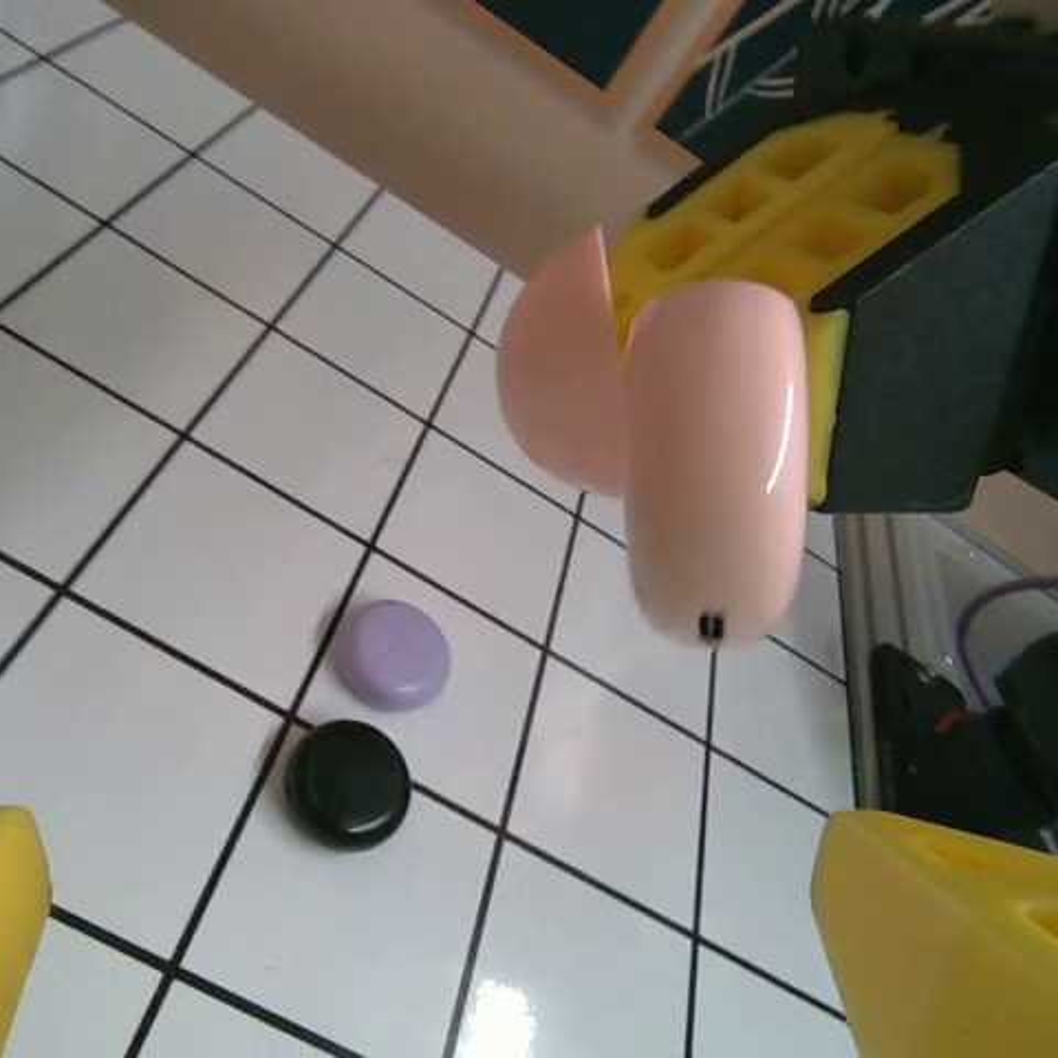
Q: open gripper how much for the black case? Tell me briefly.
A: Somewhere near 4.9cm.
